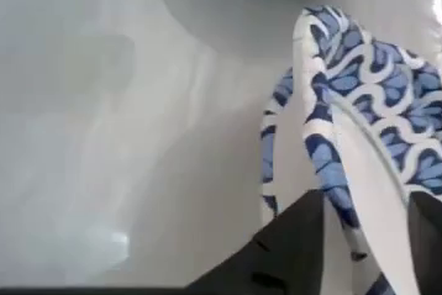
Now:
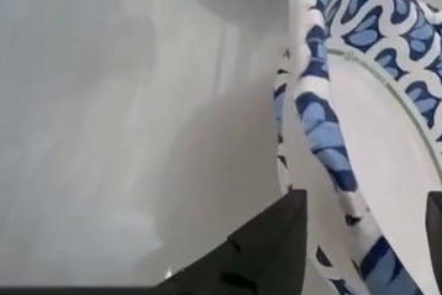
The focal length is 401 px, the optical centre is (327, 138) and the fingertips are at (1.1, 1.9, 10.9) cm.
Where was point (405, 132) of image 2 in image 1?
[378, 175]
